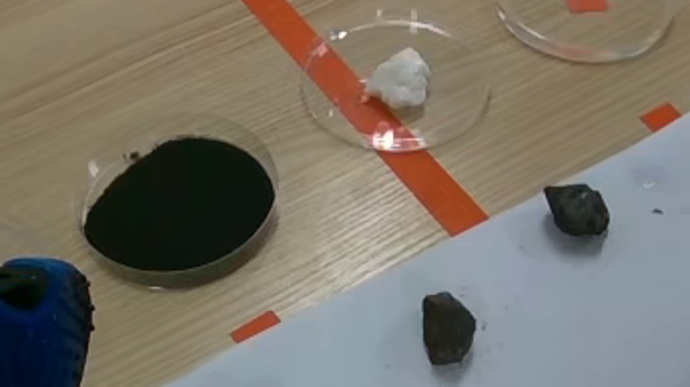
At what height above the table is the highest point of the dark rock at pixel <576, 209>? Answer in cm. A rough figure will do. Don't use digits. Two centimetres
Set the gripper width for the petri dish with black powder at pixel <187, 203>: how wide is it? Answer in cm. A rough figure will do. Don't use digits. Nine centimetres
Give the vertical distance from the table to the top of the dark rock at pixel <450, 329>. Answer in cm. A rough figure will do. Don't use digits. Two centimetres
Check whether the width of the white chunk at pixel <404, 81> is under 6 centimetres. Yes
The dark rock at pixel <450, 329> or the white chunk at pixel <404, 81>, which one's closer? The dark rock
